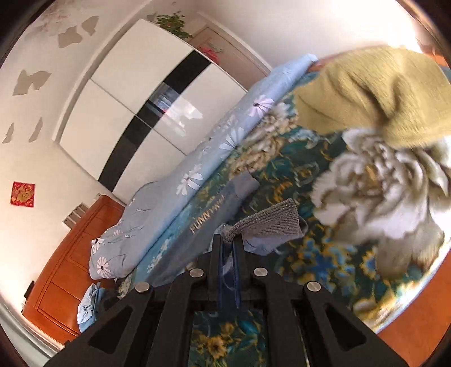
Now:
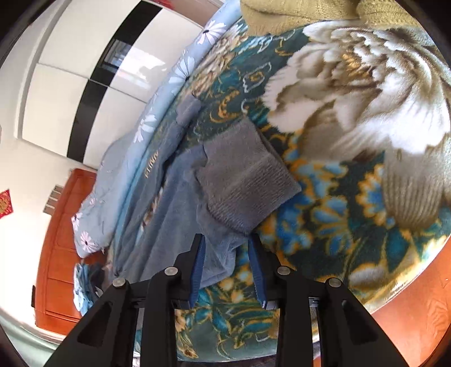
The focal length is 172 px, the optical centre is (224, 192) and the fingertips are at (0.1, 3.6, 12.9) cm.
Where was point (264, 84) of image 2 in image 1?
[313, 183]
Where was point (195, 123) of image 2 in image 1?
[251, 199]
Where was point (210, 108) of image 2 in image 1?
[266, 190]
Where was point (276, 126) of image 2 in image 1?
[318, 219]
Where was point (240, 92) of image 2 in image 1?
[293, 184]
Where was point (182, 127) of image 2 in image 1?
[241, 200]
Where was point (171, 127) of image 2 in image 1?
[231, 198]
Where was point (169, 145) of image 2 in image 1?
[230, 213]
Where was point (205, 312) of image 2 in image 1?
[250, 340]
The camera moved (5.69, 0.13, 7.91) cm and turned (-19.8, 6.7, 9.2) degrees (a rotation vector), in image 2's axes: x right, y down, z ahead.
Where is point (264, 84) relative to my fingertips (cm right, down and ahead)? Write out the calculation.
Same point in image 1: (313, 183)
Lens distortion: too large to triangulate
Depth ≈ 16.2 cm
Right of the camera ≈ 4.6 cm
Down from the camera ≈ -12.2 cm
Offset = (right, down, depth) − fingertips = (4.6, -12.2, 16.2) − (0.1, 3.6, 12.9) = (4.5, -15.8, 3.3) cm
Between the fingers? no
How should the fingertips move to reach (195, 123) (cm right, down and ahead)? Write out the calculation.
Same point in image 1: (251, 199)
Lens distortion: too large to triangulate
Depth ≈ 27.1 cm
Right of the camera ≈ -4.9 cm
Down from the camera ≈ -11.5 cm
Offset = (right, down, depth) − fingertips = (-4.9, -11.5, 27.1) − (0.1, 3.6, 12.9) = (-5.0, -15.1, 14.2) cm
Between the fingers? no
